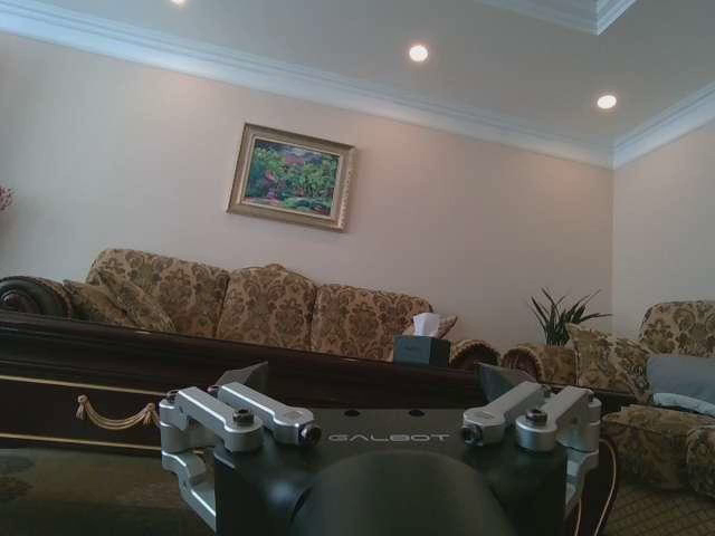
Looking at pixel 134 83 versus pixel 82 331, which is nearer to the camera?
pixel 82 331

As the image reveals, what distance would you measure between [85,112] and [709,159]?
401.0 centimetres

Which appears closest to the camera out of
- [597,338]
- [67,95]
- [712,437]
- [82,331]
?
[82,331]

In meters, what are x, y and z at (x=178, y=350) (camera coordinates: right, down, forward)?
(-0.296, 0.133, 0.740)

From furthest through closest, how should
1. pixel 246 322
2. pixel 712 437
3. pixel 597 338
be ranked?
1. pixel 246 322
2. pixel 597 338
3. pixel 712 437

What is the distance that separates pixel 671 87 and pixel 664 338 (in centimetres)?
191.4

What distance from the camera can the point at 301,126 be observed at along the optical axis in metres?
3.059

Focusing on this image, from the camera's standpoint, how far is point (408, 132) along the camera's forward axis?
3.217 m

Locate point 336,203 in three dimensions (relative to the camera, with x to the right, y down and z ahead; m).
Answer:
(-0.106, -0.467, 3.005)

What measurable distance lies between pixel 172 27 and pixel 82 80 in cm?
68.4

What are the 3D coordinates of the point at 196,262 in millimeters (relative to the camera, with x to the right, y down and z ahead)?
(-907, -51, 2532)

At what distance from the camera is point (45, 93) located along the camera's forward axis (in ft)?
9.030

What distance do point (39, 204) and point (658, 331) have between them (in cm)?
342.0

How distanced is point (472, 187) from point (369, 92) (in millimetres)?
1030

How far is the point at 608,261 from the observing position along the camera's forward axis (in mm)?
3367

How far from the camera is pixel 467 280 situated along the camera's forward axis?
3.092 metres

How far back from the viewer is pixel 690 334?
5.882ft

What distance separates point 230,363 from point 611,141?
3.788 m

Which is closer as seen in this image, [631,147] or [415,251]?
[415,251]

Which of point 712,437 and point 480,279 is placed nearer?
point 712,437

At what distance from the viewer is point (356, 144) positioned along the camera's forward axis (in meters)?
3.117

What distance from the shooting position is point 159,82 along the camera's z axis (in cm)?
291.3

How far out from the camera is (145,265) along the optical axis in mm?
2438
